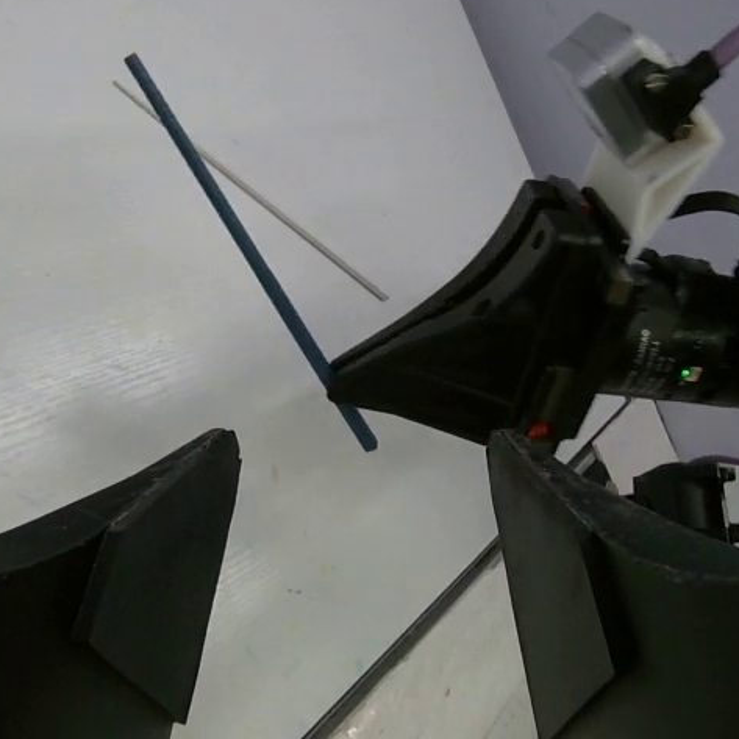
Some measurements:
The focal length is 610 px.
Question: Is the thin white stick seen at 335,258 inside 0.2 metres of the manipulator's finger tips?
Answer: No

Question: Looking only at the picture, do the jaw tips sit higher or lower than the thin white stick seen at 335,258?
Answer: Lower

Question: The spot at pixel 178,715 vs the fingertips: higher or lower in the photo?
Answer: Lower

